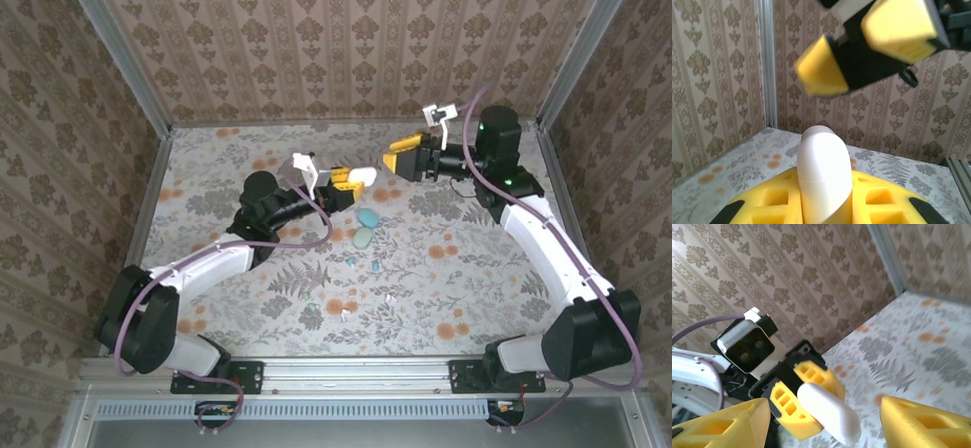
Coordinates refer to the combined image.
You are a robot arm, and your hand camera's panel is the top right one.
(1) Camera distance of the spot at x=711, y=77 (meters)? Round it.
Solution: Estimated at 0.55 m.
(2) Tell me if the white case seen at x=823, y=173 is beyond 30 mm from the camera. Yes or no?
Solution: yes
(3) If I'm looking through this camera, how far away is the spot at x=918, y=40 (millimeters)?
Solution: Maybe 101 mm.
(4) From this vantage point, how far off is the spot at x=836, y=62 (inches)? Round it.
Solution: About 7 in.
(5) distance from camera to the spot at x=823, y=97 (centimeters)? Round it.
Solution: Close to 18 cm.
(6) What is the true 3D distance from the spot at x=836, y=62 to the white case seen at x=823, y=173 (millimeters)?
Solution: It comes to 135 mm.
